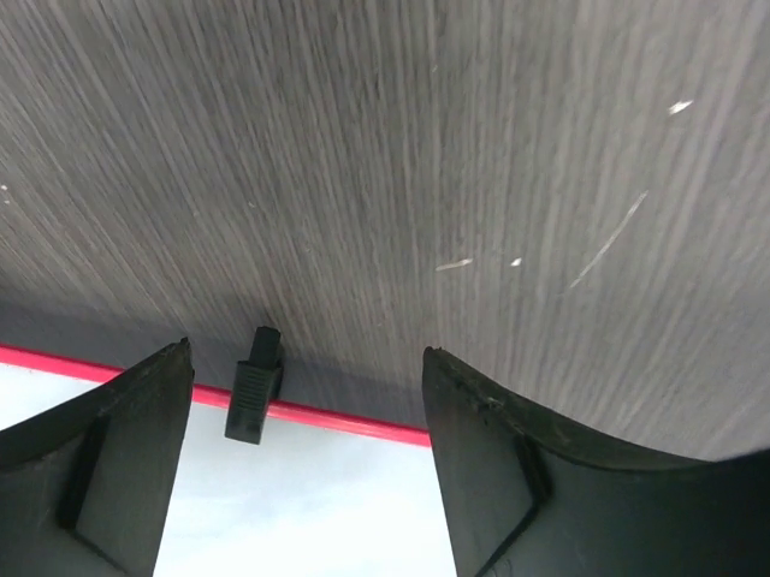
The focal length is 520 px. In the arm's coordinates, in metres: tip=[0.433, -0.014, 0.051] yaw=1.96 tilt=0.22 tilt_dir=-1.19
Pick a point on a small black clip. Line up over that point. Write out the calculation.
Small black clip: pixel (260, 372)
Going straight down, the gripper lands at: (328, 272)
Offset right in the image ≈ -0.018 m
Offset up in the image ≈ -0.028 m
Image right, in the arm's axes = (cos(yaw), sin(yaw)) = (cos(1.96), sin(1.96)) = (-0.379, 0.925)
Image up, in the arm's axes = (-sin(yaw), cos(yaw)) = (-0.925, -0.379)
Move = offset right × image right + offset up × image up = -0.018 × (-0.379, 0.925) + (-0.028) × (-0.925, -0.379) = (0.033, -0.006) m
Goal = tip + move = (0.433, -0.014) + (0.033, -0.006) = (0.466, -0.020) m
Length of the move = √(0.033² + (-0.006)²) = 0.034 m
Already lined up (within 0.02 m)? 0.034 ≥ 0.02, so no
